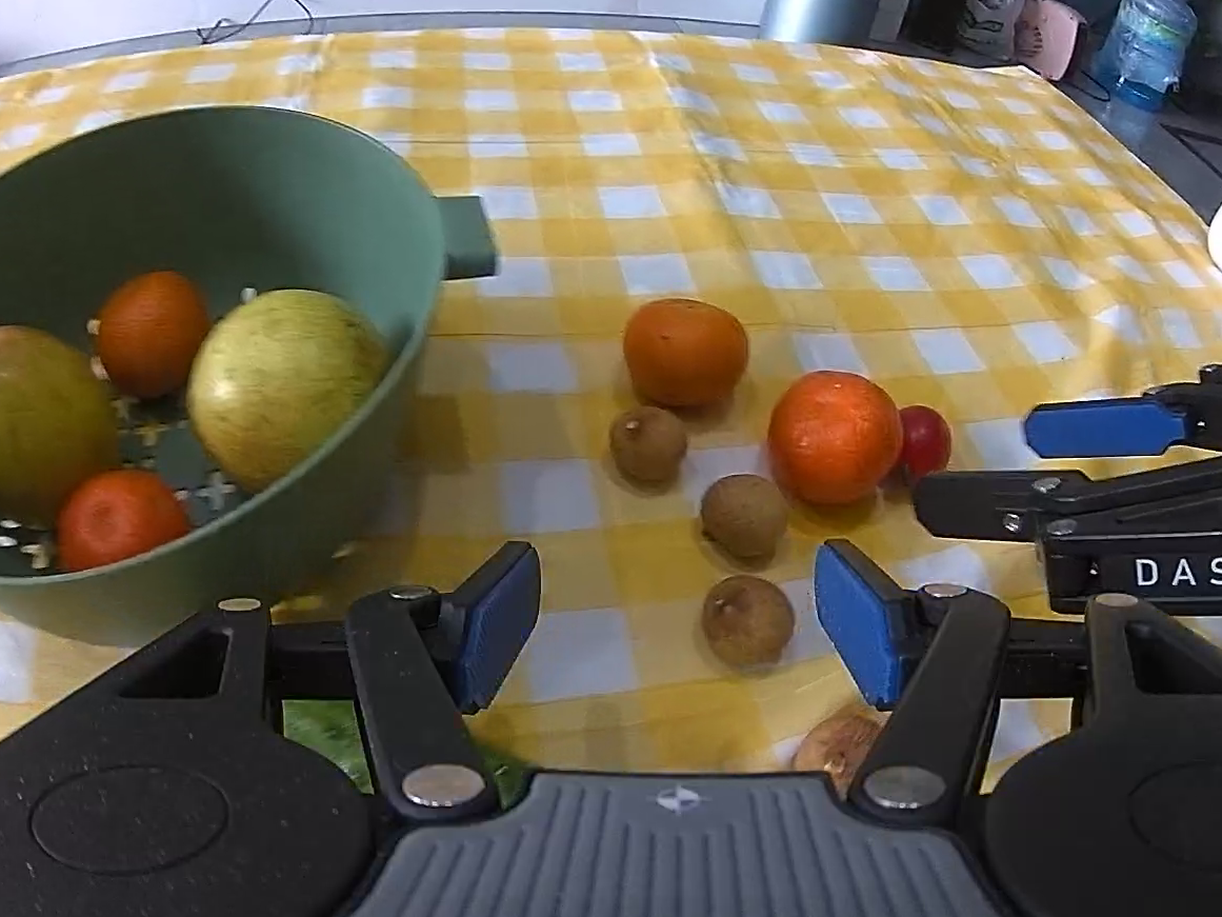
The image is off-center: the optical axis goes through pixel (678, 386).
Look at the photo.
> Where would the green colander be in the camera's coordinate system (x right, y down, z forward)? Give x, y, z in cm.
(-16.4, -6.4, 25.6)
